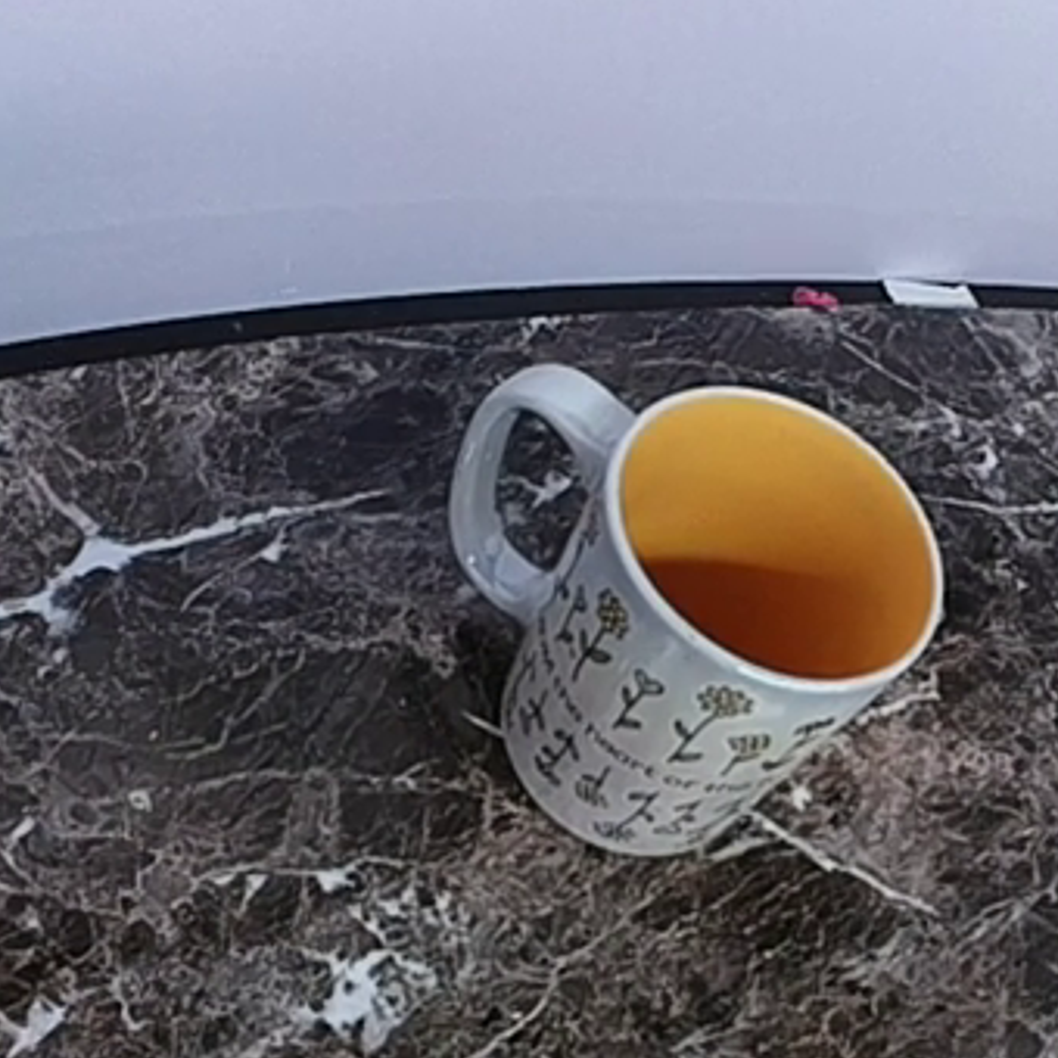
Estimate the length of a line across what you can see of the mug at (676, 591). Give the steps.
Physical size ≈ 12.2 cm
Edges: (501, 385), (810, 747)
Size in the image = √((810 - 501)² + (747 - 385)²) = 476 px
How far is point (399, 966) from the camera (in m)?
0.284
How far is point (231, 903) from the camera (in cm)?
27.5
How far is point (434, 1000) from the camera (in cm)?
28.2
